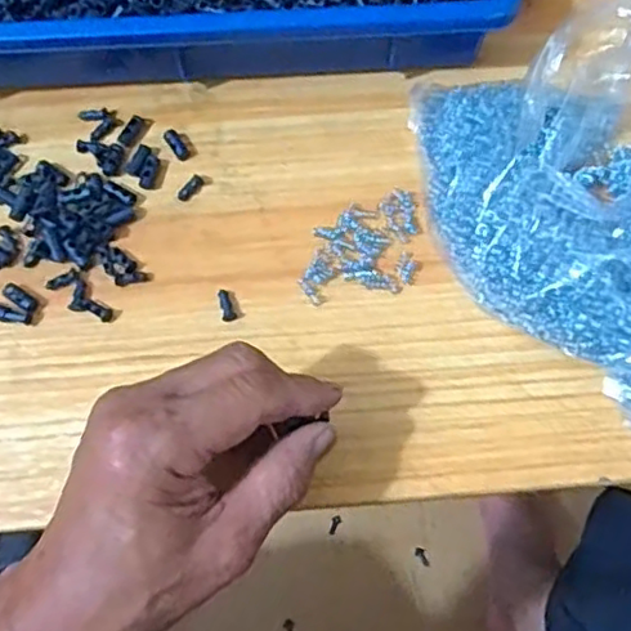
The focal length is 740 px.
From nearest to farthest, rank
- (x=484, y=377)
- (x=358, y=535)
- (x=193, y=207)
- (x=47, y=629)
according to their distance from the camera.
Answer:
1. (x=47, y=629)
2. (x=484, y=377)
3. (x=193, y=207)
4. (x=358, y=535)

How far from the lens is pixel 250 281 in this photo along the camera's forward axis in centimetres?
39.0

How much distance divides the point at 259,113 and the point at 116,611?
0.269 m

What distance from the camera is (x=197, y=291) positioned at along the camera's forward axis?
0.388 metres

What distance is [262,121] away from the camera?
424 mm

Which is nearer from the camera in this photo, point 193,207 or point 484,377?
point 484,377

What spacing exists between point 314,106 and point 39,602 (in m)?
0.284

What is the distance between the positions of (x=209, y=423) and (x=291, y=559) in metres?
0.623

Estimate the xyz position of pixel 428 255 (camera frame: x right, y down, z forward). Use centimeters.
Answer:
(5.9, -3.2, 38.5)

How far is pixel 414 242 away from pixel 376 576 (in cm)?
56.5

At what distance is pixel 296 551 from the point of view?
858mm

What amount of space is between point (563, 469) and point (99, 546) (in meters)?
0.206

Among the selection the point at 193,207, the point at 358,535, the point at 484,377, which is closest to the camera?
the point at 484,377

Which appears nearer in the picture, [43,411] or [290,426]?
[290,426]

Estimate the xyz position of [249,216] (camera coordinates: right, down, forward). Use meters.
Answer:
(-0.036, -0.054, 0.401)

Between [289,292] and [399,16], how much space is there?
155mm

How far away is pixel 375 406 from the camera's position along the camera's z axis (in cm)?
36.8

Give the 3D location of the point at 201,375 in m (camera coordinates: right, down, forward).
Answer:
(-0.044, 0.022, 0.296)

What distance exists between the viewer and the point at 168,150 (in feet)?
1.355

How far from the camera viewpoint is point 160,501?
27.1 centimetres

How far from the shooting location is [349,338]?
1.232 feet

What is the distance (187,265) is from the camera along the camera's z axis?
39.2 centimetres
